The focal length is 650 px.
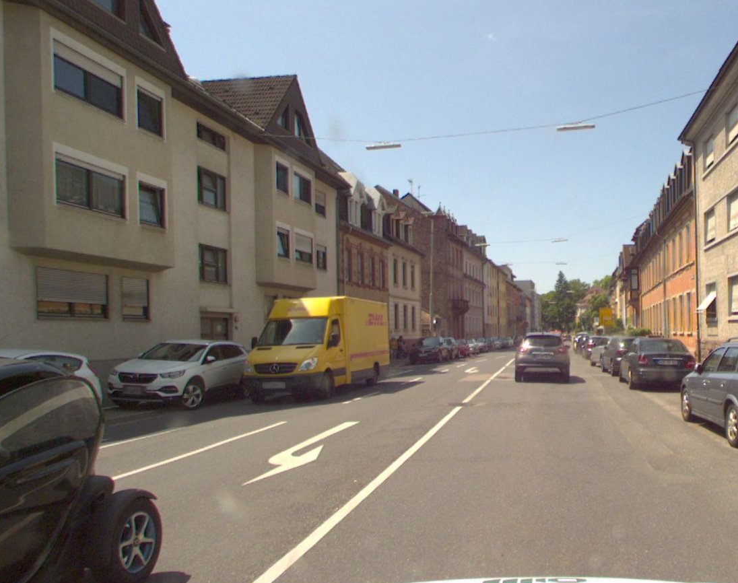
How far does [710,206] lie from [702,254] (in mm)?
2448

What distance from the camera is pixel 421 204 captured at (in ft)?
245

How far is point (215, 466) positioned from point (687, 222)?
2734 cm

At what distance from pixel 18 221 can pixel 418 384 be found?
35.6 feet

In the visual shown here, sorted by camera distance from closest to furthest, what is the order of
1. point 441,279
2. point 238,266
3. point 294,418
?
point 294,418
point 238,266
point 441,279

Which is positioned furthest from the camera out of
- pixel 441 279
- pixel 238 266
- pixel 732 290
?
pixel 441 279

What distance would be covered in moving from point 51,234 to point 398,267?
105 ft

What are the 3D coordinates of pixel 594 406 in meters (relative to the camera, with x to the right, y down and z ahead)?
(4.57, 2.30, 12.45)

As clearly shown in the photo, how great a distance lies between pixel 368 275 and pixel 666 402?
3001cm

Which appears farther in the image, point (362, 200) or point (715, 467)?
point (362, 200)

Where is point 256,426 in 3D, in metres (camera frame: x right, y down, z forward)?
(-1.86, 2.39, 12.32)

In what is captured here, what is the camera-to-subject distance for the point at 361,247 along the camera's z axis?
4102 centimetres

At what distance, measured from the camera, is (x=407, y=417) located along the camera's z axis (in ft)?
39.4

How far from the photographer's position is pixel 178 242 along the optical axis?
24004 mm

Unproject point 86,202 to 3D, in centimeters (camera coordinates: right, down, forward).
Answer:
(-703, -223, 1958)

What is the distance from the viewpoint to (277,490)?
681cm

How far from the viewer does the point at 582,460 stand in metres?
7.34

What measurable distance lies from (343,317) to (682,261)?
20.4 metres

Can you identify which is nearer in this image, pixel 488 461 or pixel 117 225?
pixel 488 461

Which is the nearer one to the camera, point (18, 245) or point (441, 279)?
point (18, 245)

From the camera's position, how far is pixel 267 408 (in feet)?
53.4

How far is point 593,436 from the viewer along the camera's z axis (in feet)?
29.8

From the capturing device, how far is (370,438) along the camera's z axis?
9914 mm
